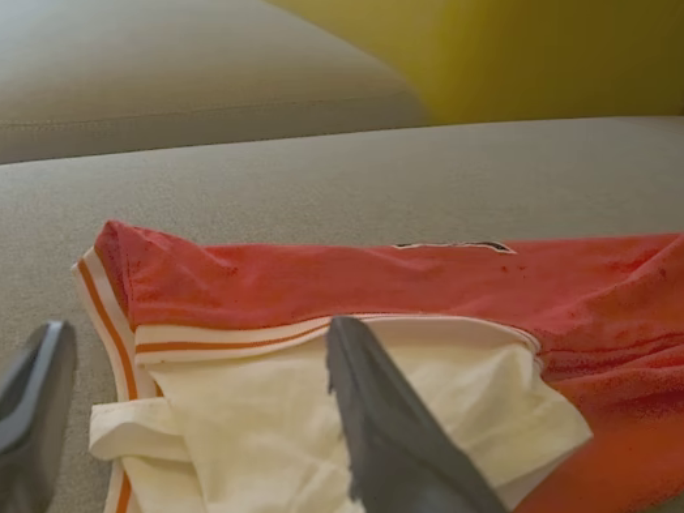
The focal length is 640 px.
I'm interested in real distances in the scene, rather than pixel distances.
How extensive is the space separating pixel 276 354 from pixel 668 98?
796 millimetres

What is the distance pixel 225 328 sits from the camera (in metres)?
0.26

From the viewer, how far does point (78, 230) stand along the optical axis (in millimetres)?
331

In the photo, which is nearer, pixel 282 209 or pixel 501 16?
pixel 282 209

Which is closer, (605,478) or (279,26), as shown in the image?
(605,478)

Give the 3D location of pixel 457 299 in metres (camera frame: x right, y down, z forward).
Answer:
(0.052, 0.021, 0.319)

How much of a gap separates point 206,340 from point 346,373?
0.17m

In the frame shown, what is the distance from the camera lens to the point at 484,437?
223 mm

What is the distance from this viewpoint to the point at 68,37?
2.487 feet

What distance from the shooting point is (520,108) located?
2.732 ft

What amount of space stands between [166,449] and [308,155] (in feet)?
0.99

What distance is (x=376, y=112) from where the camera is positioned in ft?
2.67

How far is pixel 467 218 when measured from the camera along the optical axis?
406 mm

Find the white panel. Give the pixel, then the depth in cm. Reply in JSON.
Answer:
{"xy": [276, 466], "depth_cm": 20.7}

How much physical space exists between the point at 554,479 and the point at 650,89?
29.23 inches

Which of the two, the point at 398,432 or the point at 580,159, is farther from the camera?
the point at 580,159

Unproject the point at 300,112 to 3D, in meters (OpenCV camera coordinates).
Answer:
(-0.049, -0.165, 0.749)

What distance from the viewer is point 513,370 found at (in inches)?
9.62
